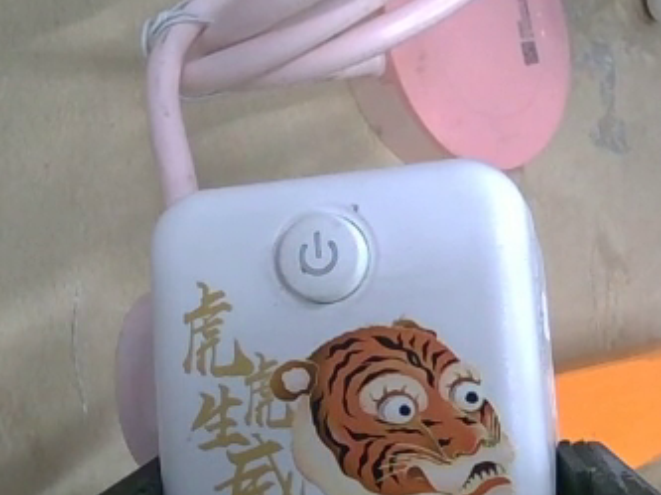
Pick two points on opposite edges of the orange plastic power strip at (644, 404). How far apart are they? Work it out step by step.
Real size: about 5.1 cm
Endpoints: (633, 355), (657, 458)
Size in the image = sqrt((657 - 633)^2 + (458 - 355)^2) = 106 px
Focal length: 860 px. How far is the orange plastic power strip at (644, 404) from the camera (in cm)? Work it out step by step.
Distance from the camera = focal length * real size / size in the image = 860 * 5.1 / 106 = 41.4 cm
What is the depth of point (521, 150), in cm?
33.8
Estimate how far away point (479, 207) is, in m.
0.12
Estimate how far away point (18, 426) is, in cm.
22.9
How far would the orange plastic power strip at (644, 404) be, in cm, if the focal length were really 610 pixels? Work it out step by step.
Distance from the camera = focal length * real size / size in the image = 610 * 5.1 / 106 = 29.3 cm
